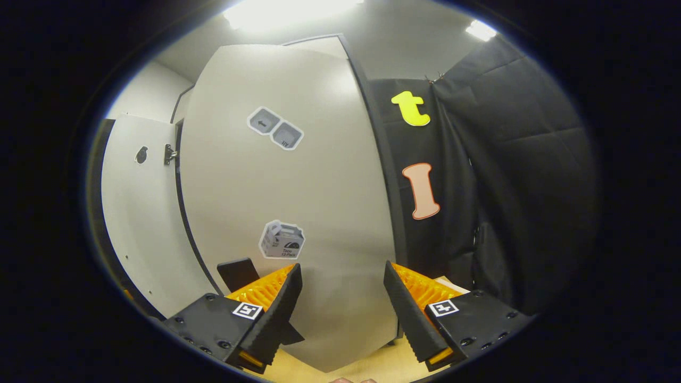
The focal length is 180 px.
In this image, the depth of pixel 436,144 is roughly 0.763 m.
Straight-line distance, pixel 455,279 to pixel 435,127: 0.998 m.
Pixel 417,119 has a depth from the camera of 0.763 m.
From the look of it, pixel 455,279 is 0.718 m from the camera.
From the lens, pixel 467,131 is about 0.639 m away.
